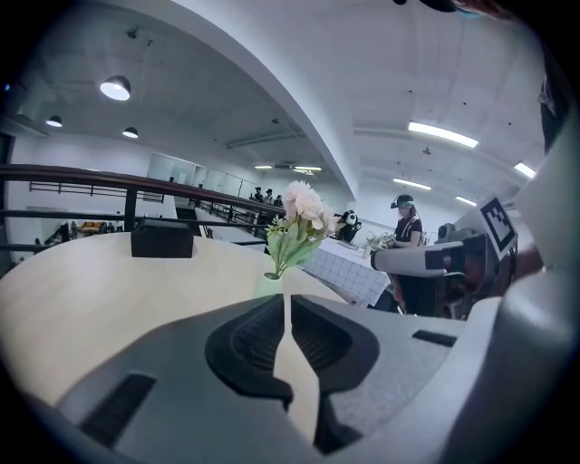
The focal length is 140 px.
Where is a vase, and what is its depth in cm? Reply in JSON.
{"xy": [270, 284], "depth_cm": 22.2}
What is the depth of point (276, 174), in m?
5.54
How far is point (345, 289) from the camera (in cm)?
98.0
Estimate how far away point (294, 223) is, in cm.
21.5
